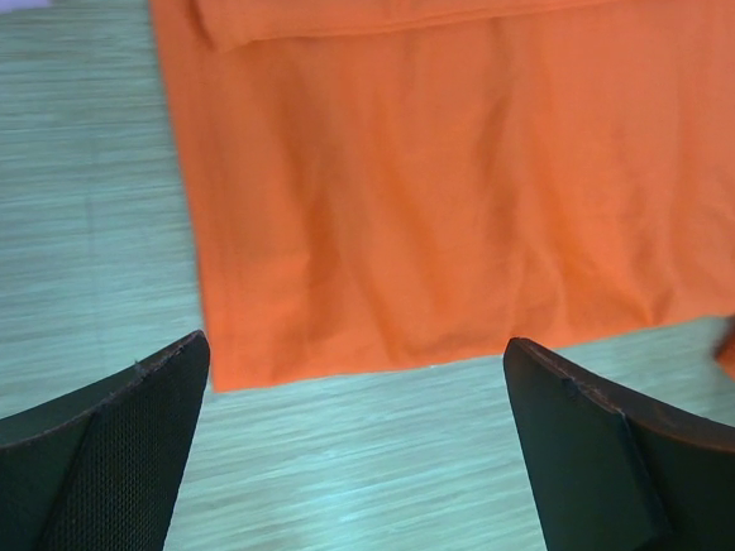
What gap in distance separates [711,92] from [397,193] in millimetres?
204

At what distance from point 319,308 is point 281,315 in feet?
0.065

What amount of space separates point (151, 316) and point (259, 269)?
5.7cm

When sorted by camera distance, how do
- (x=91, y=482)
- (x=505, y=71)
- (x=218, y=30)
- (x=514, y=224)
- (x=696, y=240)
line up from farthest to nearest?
(x=696, y=240), (x=514, y=224), (x=505, y=71), (x=218, y=30), (x=91, y=482)

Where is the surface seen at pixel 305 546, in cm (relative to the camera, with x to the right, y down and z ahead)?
(-3.9, 17.1, 30.8)

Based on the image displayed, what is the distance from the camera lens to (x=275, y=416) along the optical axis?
0.906 feet

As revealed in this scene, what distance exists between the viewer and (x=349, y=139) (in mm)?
243

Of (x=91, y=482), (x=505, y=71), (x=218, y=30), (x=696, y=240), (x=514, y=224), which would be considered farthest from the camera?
(x=696, y=240)

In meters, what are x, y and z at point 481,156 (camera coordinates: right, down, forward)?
(0.060, -0.063, 0.264)

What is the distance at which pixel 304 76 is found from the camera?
23.0cm

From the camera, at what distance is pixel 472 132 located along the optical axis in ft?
0.850

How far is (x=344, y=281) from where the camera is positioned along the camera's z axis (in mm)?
260

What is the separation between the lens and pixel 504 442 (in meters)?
0.328

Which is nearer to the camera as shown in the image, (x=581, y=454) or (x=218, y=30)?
(x=581, y=454)

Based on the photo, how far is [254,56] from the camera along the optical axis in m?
0.222

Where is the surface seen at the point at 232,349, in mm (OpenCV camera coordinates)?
(-69, 38, 253)

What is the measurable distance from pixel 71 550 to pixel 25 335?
0.188 meters

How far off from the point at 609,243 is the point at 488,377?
4.36 inches

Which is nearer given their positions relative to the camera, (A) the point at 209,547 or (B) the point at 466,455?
(A) the point at 209,547

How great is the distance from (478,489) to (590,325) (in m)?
0.134

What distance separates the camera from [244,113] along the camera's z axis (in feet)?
0.747

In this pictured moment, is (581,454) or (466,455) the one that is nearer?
(581,454)

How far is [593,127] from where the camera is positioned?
27.8cm
